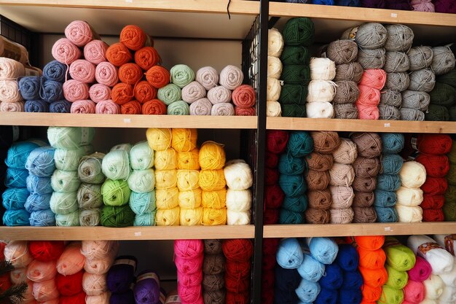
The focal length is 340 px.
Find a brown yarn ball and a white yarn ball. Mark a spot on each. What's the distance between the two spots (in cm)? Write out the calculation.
Brown yarn ball: pixel (368, 143), depth ≈ 90.1 cm
White yarn ball: pixel (274, 42), depth ≈ 85.7 cm
Difference in the image plane ≈ 36.3 cm
Depth difference = 90.1 - 85.7 = 4.4 cm
Total distance = √(difference in the image plane² + depth difference²) = √(36.3² + 4.4²) = 36.6 cm
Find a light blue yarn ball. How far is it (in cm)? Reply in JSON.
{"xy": [289, 254], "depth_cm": 89.5}
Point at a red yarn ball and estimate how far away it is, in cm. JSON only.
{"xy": [46, 249], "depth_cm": 85.3}
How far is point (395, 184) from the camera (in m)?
0.93
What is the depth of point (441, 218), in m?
0.96
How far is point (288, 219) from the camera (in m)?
0.91
